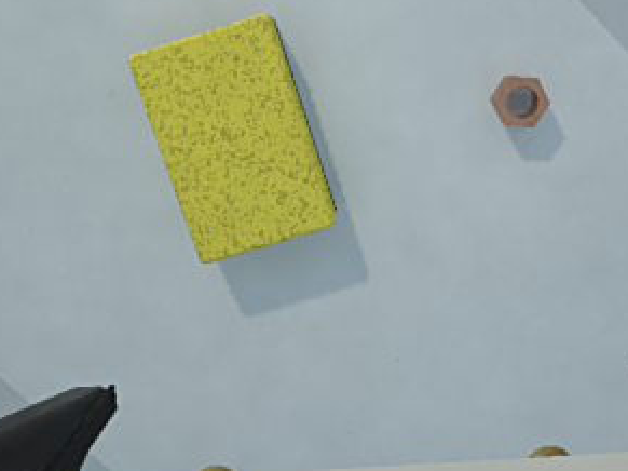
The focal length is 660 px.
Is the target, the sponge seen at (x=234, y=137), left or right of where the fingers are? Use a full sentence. Compared with the jaws, the sponge seen at (x=234, y=137) is off to the left.
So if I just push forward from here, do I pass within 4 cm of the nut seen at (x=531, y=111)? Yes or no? no
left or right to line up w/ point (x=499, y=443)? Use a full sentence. Compared with the jaws, point (x=499, y=443) is off to the right.
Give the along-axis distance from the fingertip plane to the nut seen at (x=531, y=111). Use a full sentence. The nut seen at (x=531, y=111) lies ahead of the gripper tips, along the gripper axis, by 23.7 cm.
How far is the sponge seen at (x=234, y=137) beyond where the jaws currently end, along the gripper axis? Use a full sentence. Measured along the approach axis, the fingertips are short of the sponge seen at (x=234, y=137) by 22.2 cm.
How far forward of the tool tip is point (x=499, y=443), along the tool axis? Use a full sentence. The approach-axis offset between the TCP and point (x=499, y=443) is 24.7 cm.
